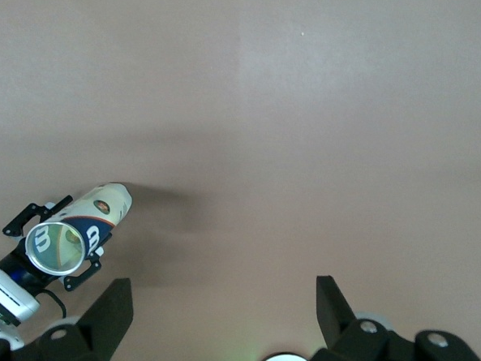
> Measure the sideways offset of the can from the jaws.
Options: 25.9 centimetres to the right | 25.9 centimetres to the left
25.9 centimetres to the left
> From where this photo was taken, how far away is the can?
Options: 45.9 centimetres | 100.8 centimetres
45.9 centimetres
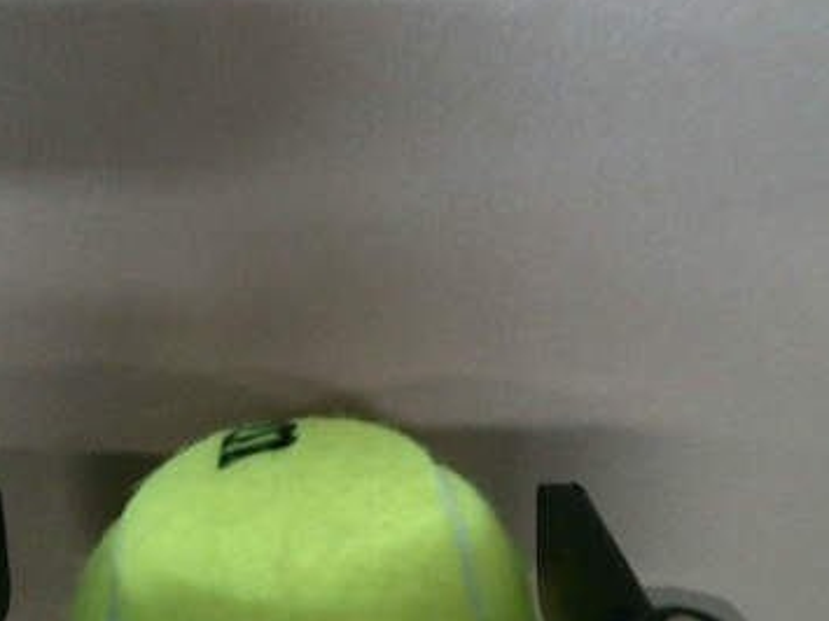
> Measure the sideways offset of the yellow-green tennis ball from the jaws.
0.7 centimetres to the right.
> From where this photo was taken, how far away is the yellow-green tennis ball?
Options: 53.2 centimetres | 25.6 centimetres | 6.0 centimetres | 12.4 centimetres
12.4 centimetres
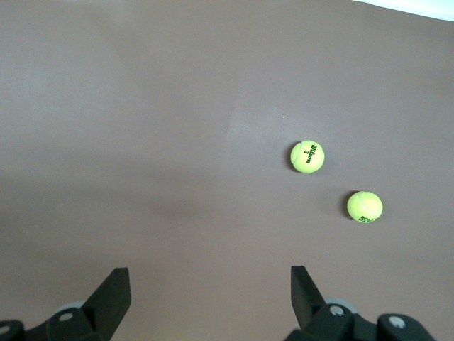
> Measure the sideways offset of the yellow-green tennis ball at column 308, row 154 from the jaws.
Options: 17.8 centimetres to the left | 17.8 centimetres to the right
17.8 centimetres to the right
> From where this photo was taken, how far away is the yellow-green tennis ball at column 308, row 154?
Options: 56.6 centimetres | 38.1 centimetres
56.6 centimetres
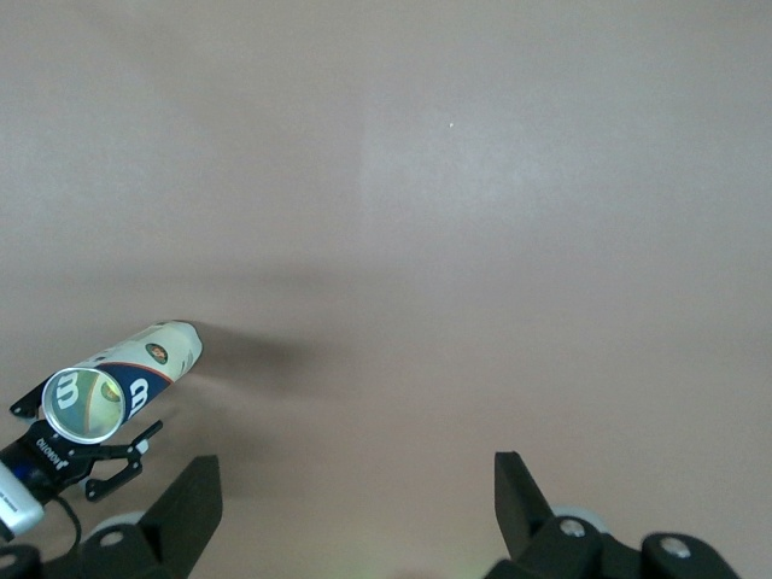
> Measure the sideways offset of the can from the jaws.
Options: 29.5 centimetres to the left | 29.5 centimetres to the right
29.5 centimetres to the left
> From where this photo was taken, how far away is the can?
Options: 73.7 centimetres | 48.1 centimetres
48.1 centimetres
